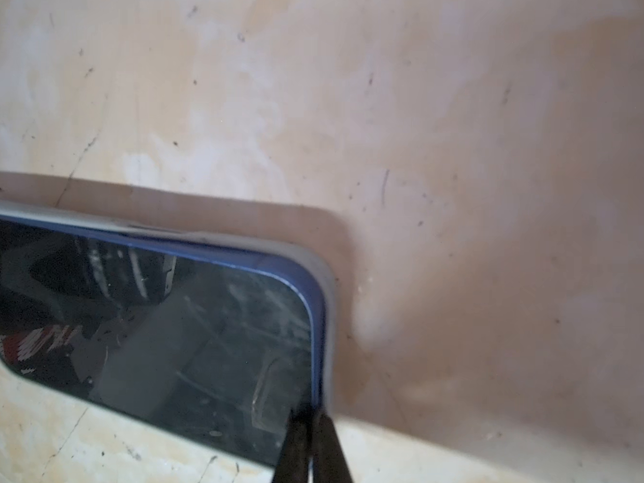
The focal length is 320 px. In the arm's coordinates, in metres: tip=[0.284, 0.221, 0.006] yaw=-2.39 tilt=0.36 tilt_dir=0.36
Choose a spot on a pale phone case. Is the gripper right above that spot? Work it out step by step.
Pale phone case: pixel (331, 319)
Spot straight below the gripper: (317, 416)
Error right in the image ≈ 0.004 m
Error up in the image ≈ 0.036 m
Image right, in the arm's axes = (cos(yaw), sin(yaw)) = (cos(-2.39), sin(-2.39)) = (-0.731, -0.683)
Image up, in the arm's axes = (-sin(yaw), cos(yaw)) = (0.683, -0.731)
Move = error right · image right + error up · image up = 0.004 · (-0.731, -0.683) + 0.036 · (0.683, -0.731) = (0.022, -0.029) m
Target = tip + move = (0.284, 0.221) + (0.022, -0.029) = (0.306, 0.192) m
Distance to move = √(0.022² + (-0.029)²) = 0.036 m
Lined up (within 0.02 m)? 0.036 ≥ 0.02, so no
